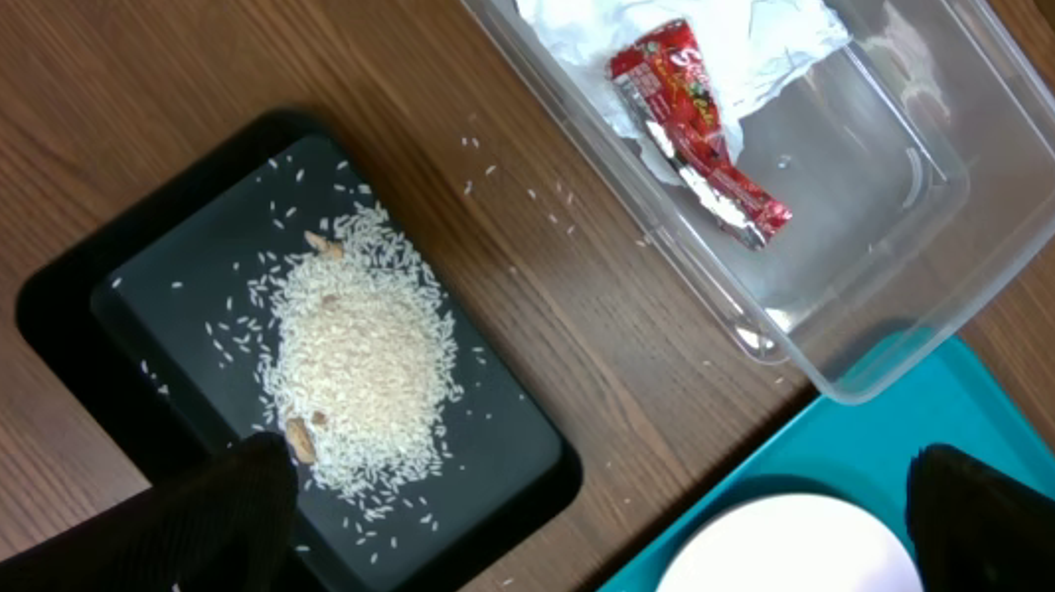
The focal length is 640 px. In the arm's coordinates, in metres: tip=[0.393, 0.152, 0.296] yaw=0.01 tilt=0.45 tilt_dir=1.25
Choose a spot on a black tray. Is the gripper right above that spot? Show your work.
Black tray: at (113, 328)
Going straight down, the gripper lands at: (528, 284)
Gap right in the image ≈ -0.236 m
Gap up in the image ≈ -0.024 m
Image right, in the arm's axes = (cos(yaw), sin(yaw)) = (cos(0.01), sin(0.01)) = (1.000, 0.010)
Image up, in the arm's axes = (-sin(yaw), cos(yaw)) = (-0.010, 1.000)
Move = gap right × image right + gap up × image up = -0.236 × (1.000, 0.010) + (-0.024) × (-0.010, 1.000) = (-0.236, -0.026) m
Goal = tip + move = (0.393, 0.152) + (-0.236, -0.026) = (0.157, 0.126) m
Distance to move = √((-0.236)² + (-0.026)²) = 0.237 m
Lined up (within 0.02 m)? 0.237 ≥ 0.02, so no
